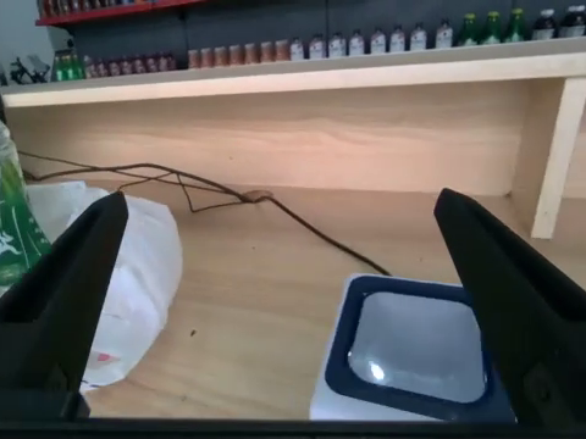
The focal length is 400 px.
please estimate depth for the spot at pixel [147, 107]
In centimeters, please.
60.0 cm
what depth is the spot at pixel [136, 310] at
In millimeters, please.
282 mm
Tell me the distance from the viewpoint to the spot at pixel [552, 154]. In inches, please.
16.1 in
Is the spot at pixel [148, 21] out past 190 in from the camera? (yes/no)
No
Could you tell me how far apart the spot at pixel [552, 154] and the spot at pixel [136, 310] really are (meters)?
0.409 m
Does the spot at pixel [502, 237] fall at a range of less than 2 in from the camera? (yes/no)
No
